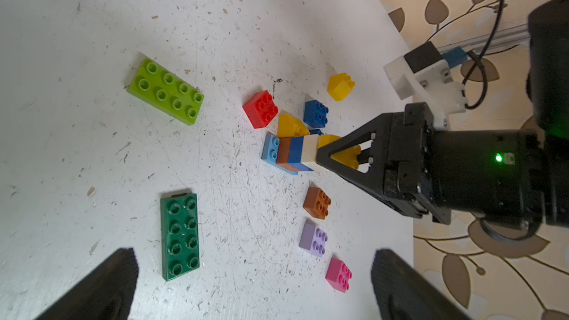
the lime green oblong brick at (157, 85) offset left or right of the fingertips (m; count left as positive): 0.085
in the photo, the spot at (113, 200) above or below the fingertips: above
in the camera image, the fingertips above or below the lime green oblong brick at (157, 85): below
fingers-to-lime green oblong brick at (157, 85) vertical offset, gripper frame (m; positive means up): 0.019
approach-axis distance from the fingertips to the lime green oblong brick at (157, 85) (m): 0.143
